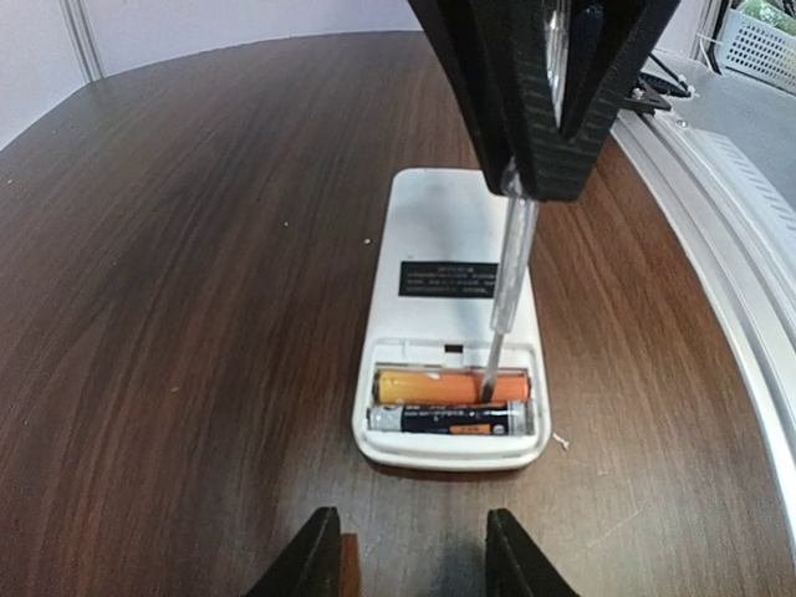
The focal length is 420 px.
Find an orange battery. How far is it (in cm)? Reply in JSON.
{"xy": [396, 386], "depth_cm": 11.6}
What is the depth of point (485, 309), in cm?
12.9
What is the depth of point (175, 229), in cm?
19.1
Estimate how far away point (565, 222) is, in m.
0.19
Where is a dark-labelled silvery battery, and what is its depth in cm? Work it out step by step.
Location: (490, 419)
Edge pixels: (370, 418), (527, 418)
Apparent size = 527 − 370 = 157 px
True size ≈ 4.3 cm
Distance from the camera = focal length × true size ÷ apparent size = 420 × 4.3 ÷ 157 = 11.5 cm
